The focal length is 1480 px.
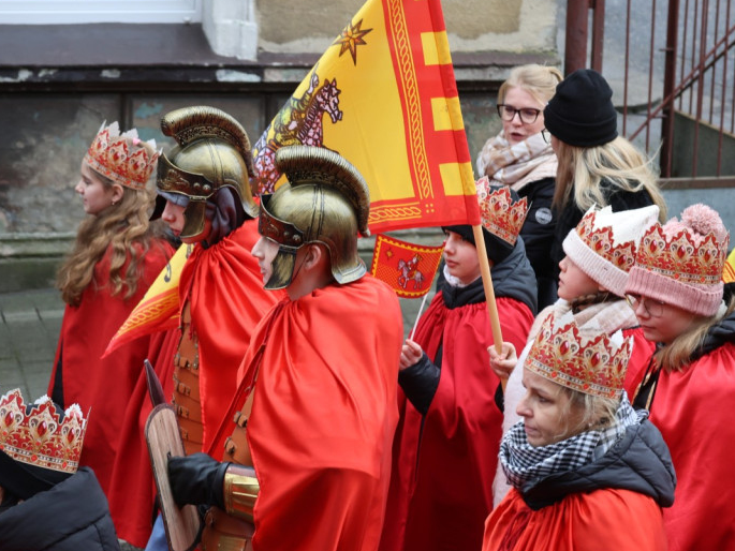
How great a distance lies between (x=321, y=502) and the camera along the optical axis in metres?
4.17

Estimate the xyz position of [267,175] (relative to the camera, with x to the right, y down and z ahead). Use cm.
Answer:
(-33, -34, 495)

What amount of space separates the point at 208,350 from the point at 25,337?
3834mm

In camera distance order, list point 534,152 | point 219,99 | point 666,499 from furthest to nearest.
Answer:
point 219,99, point 534,152, point 666,499

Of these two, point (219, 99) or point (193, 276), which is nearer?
point (193, 276)

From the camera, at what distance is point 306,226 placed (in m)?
4.24

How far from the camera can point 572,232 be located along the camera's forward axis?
4.76 meters

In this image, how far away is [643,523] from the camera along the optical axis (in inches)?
140

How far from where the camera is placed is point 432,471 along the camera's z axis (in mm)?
5391

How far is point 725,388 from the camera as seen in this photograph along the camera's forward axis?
4397 mm

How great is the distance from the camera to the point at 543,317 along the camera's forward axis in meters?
4.75

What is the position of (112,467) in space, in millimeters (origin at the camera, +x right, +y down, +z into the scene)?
(-1059, 799, 6133)

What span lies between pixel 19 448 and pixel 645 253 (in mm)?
1917

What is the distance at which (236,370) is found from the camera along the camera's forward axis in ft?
17.0

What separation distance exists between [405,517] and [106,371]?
145cm

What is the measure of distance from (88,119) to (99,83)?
276 millimetres

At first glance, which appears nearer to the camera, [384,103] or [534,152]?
[384,103]

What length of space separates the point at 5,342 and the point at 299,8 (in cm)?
286

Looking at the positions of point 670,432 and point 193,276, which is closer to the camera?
point 670,432

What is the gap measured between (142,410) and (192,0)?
4.66m

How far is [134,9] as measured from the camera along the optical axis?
9.79 m

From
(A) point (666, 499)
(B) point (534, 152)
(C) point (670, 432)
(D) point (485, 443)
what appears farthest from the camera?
(B) point (534, 152)

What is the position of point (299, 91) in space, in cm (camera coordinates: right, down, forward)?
(-22, -61, 490)
